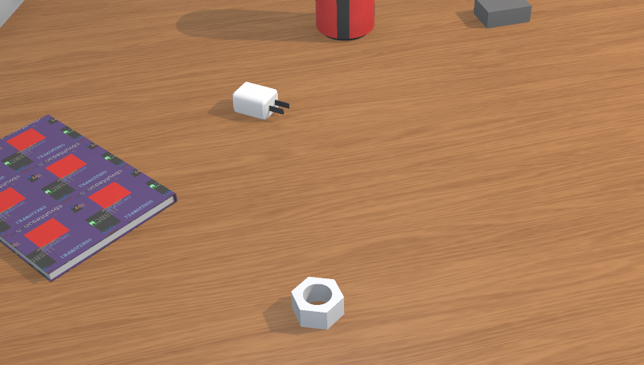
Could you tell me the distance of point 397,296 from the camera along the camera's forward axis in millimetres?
747

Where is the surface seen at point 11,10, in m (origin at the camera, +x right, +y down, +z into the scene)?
(-0.414, -0.229, 1.165)

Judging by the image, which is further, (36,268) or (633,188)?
(633,188)

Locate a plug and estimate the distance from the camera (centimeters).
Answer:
(257, 101), 94.8 centimeters

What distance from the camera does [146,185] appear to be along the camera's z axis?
0.858 metres

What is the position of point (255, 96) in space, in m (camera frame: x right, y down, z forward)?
(-0.072, -0.094, 0.953)

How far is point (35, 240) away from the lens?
31.43 inches

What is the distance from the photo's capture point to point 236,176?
2.902 ft

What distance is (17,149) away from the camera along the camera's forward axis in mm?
911

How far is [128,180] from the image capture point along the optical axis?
865 mm

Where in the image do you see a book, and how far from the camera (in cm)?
[68,197], 84.7 cm

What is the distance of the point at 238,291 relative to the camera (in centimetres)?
75.6

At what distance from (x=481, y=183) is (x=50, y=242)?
1.360 feet

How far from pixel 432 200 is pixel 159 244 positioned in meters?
0.263

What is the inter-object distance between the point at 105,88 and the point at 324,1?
11.15 inches

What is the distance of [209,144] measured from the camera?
928 mm

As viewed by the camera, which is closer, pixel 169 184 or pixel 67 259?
pixel 67 259

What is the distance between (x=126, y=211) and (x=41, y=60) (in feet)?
1.133

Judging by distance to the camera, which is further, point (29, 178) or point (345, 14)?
point (345, 14)
